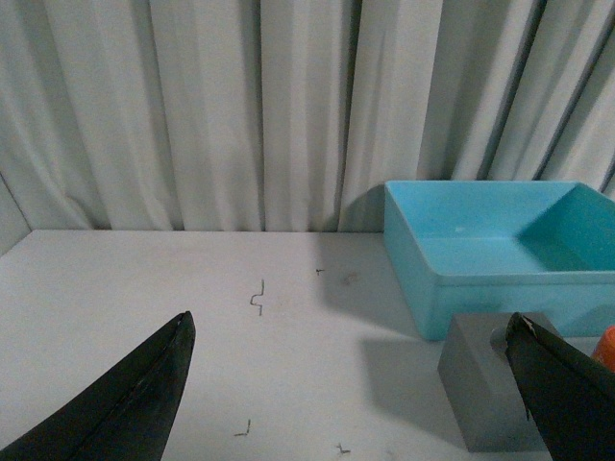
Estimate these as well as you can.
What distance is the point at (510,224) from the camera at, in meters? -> about 0.622 meters
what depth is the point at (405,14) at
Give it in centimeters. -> about 45.0 centimeters
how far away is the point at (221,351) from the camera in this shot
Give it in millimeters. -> about 425 millimeters
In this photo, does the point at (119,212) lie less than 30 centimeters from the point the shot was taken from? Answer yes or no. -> no
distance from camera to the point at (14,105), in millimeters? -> about 505 millimeters
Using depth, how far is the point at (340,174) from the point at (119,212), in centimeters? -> about 35.3 centimeters
